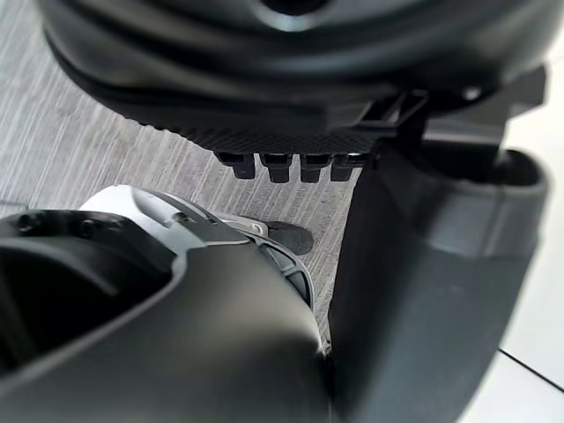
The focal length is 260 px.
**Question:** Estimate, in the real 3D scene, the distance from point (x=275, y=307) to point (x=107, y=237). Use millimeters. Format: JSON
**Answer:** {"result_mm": 63}

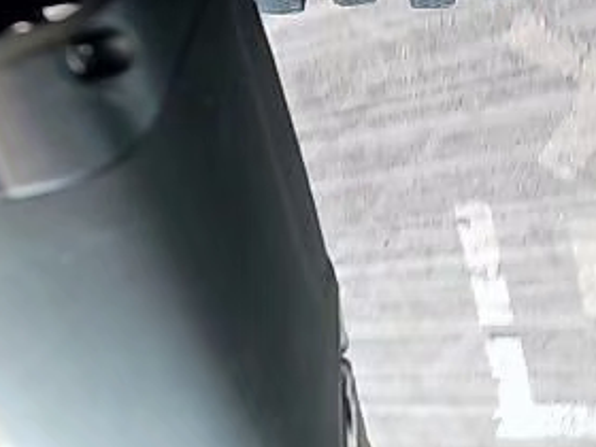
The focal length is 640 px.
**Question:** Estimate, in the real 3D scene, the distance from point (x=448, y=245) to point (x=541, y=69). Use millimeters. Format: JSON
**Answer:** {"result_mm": 227}

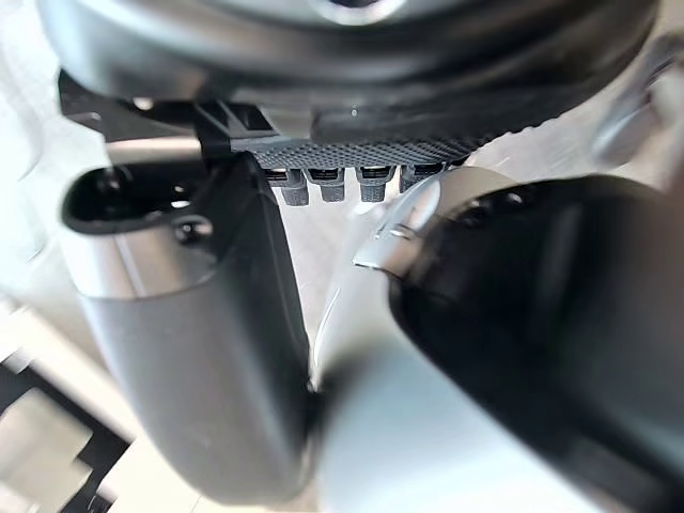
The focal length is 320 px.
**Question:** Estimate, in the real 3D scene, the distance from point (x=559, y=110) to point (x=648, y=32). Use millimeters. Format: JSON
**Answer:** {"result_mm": 18}

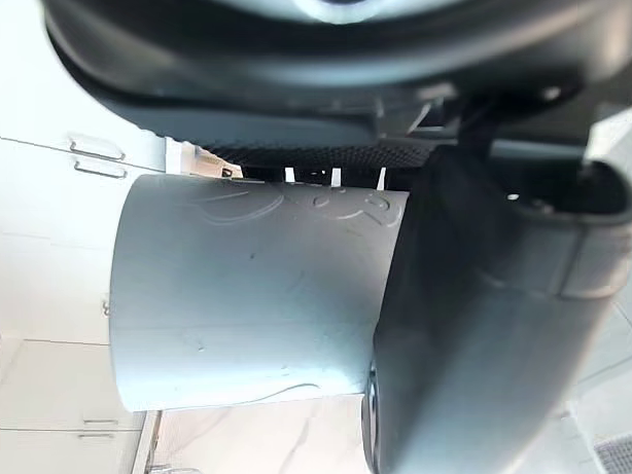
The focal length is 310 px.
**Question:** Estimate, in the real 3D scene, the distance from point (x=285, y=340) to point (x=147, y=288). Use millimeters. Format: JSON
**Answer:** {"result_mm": 34}

